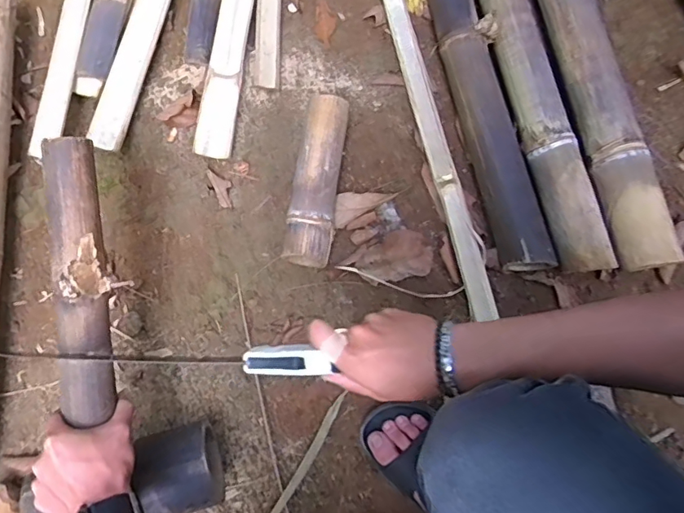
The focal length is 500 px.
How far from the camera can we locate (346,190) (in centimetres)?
76.8

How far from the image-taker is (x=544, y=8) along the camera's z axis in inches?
32.06

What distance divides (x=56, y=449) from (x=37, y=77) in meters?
0.572

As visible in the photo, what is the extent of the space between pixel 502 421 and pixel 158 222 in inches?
21.97

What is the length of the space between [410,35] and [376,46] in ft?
0.190

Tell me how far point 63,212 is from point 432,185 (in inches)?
20.35

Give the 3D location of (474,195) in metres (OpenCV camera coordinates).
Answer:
(0.195, -0.098, 0.786)

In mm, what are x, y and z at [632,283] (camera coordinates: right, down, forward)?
(406, 32, 782)

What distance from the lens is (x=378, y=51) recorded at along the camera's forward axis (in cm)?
81.8

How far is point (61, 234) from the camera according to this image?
19.53 inches

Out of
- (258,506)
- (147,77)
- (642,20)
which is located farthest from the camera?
(642,20)

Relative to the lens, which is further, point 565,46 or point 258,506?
point 565,46

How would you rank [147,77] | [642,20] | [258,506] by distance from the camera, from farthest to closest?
[642,20], [147,77], [258,506]

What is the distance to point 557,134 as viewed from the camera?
0.741 m

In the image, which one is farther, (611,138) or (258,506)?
(611,138)

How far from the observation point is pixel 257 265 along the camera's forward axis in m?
0.722

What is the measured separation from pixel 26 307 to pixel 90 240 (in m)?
0.271

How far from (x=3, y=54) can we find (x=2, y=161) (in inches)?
6.46

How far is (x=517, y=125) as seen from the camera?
2.540ft

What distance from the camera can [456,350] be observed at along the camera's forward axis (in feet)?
1.421

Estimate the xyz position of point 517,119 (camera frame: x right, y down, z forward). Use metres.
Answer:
(0.259, -0.211, 0.774)

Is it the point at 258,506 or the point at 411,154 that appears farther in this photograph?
the point at 411,154

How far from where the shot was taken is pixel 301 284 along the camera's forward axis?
0.731m
